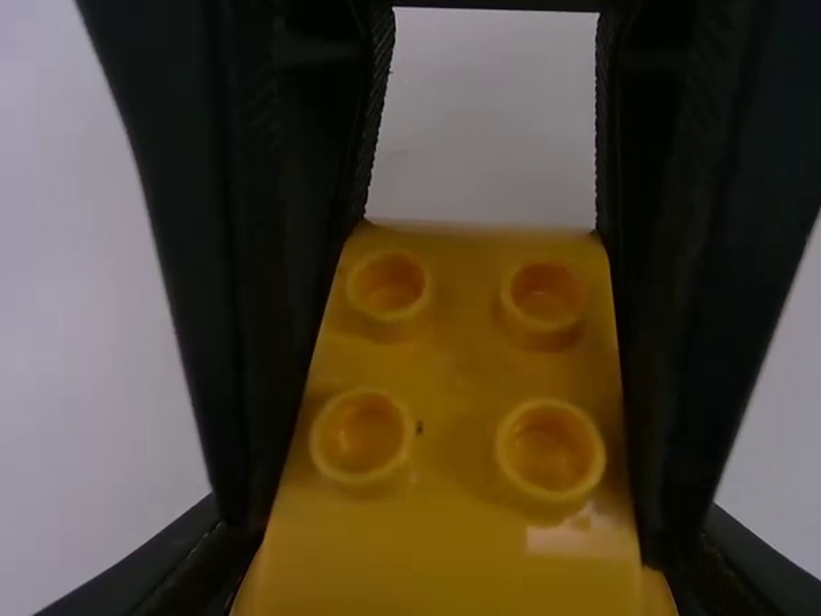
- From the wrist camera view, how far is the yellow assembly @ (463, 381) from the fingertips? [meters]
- 0.047 m
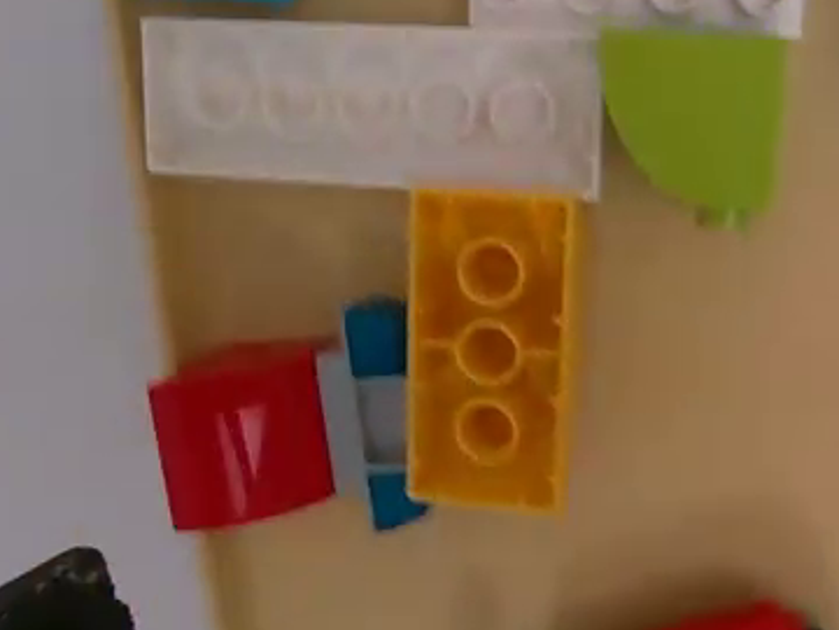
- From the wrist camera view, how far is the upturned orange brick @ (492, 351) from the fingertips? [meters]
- 0.093 m
